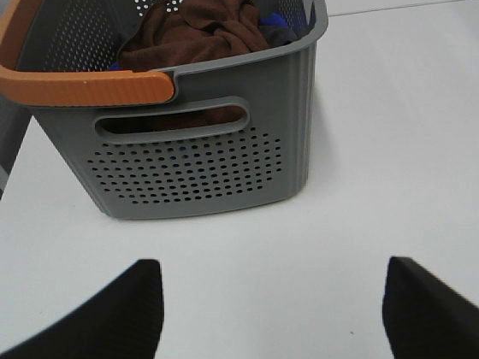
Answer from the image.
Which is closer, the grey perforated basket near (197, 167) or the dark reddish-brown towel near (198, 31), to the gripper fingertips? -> grey perforated basket
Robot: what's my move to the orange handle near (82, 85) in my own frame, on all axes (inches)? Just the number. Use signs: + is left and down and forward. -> [5.1, -1.1, 7.9]
